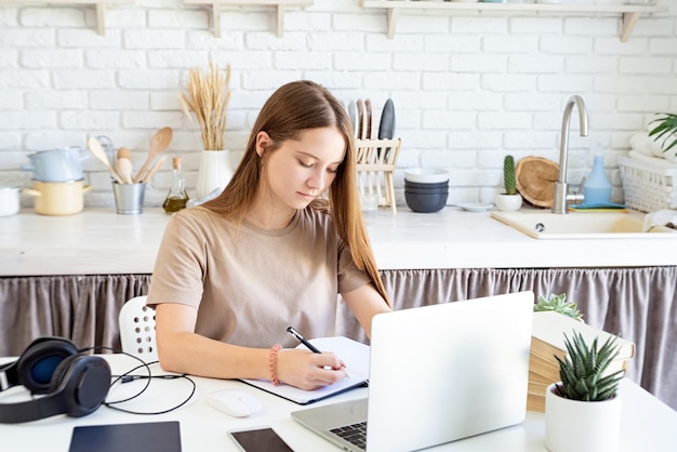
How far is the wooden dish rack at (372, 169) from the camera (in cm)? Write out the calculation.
Opposite edges: (394, 138), (394, 213)
Physical size ≈ 29.9 cm
Size in pixels = 213 − 138 = 75 px
Focal length ≈ 830 px
Distance from the camera = focal length × physical size / size in pixels = 830 × 29.9 / 75 = 330.9 cm
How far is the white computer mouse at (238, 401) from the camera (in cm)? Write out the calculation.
Opposite edges: (207, 396), (261, 410)
Physical size ≈ 9.9 cm
Size in pixels = √((261 − 207)² + (410 − 396)²) = 56 px
Distance from the camera = focal length × physical size / size in pixels = 830 × 9.9 / 56 = 146.7 cm
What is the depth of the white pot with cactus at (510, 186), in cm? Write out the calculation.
Opposite edges: (509, 154), (508, 211)
Physical size ≈ 23.4 cm
Size in pixels = √((509 − 508)² + (211 − 154)²) = 57 px
Distance from the camera = focal length × physical size / size in pixels = 830 × 23.4 / 57 = 340.7 cm
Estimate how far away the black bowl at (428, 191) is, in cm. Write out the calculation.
Opposite edges: (405, 191), (448, 191)
Physical size ≈ 17.1 cm
Size in pixels = 448 − 405 = 43 px
Distance from the camera = focal length × physical size / size in pixels = 830 × 17.1 / 43 = 330.1 cm
